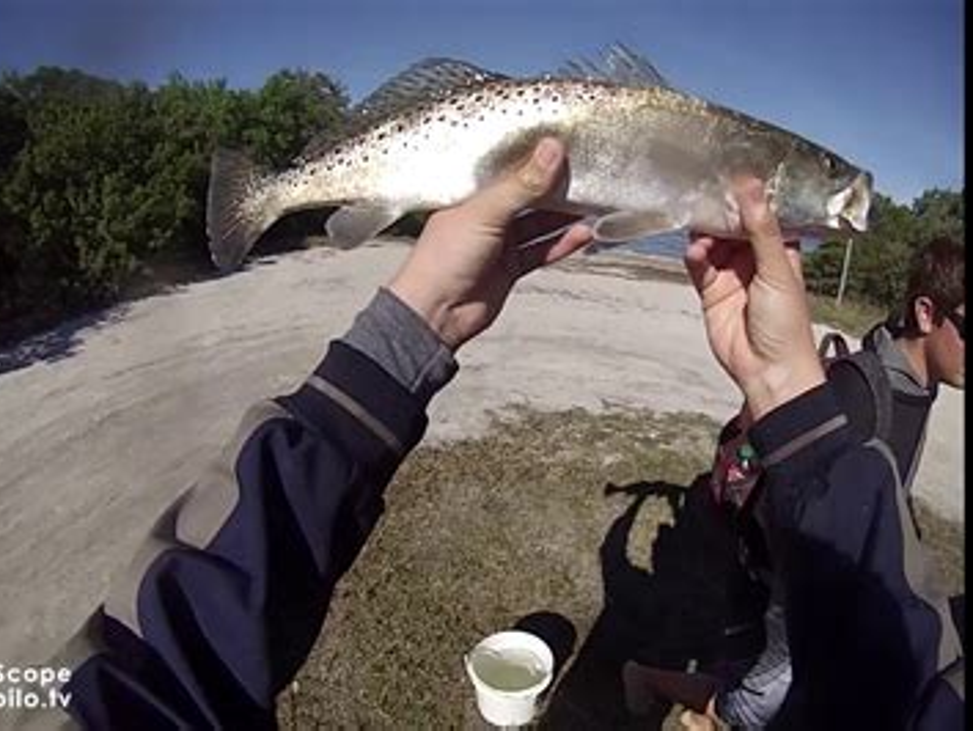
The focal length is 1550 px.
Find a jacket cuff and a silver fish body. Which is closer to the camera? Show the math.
Jacket cuff: at (361, 408), depth ≈ 111.3 cm
Silver fish body: at (501, 122), depth ≈ 124.0 cm
Comparison: 111.3 < 124.0
Closer to the camera: jacket cuff
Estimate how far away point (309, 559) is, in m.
1.13
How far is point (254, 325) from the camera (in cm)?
130.8
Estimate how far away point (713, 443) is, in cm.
135.8
